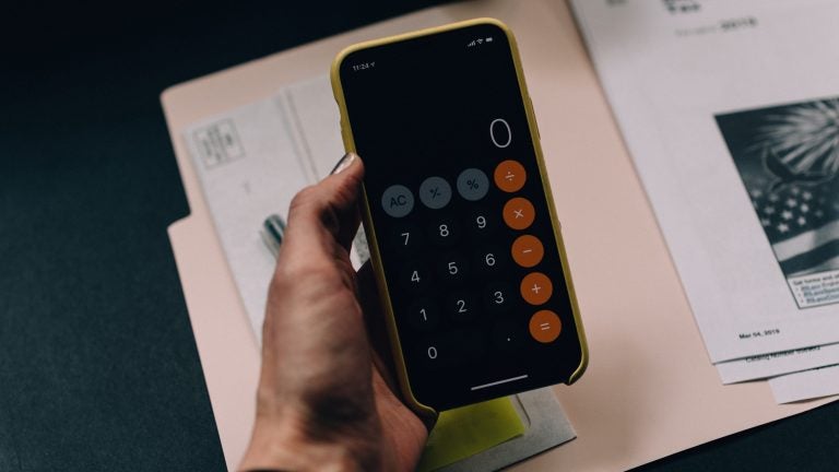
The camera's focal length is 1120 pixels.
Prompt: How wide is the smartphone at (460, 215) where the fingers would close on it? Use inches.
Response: 2.8 in, roughly.

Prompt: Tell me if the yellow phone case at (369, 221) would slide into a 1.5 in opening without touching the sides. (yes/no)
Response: No.

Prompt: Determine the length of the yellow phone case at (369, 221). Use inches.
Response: It measures roughly 5.7 in.

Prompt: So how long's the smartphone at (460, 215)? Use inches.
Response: Best guess, 5.6 in.

